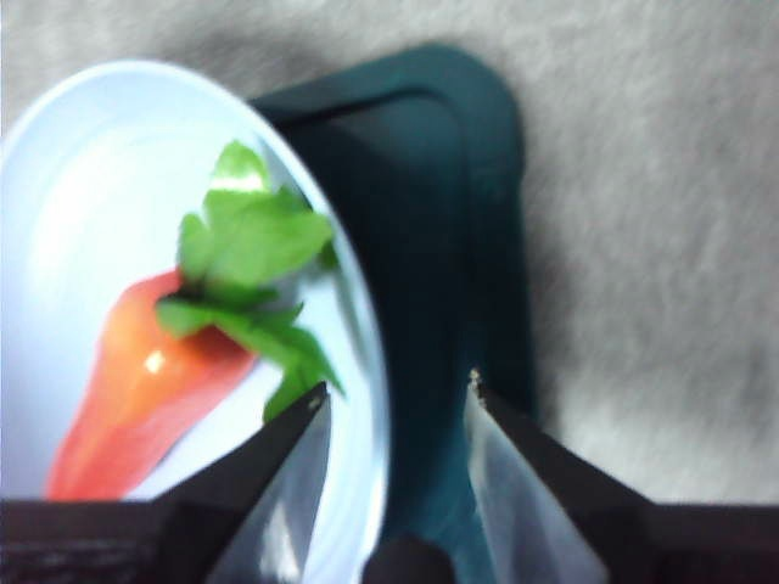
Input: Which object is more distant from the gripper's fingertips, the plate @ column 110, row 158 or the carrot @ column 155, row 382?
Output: plate
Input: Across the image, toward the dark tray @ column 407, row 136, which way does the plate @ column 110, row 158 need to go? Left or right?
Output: right
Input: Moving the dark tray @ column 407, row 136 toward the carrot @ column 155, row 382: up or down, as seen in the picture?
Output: down
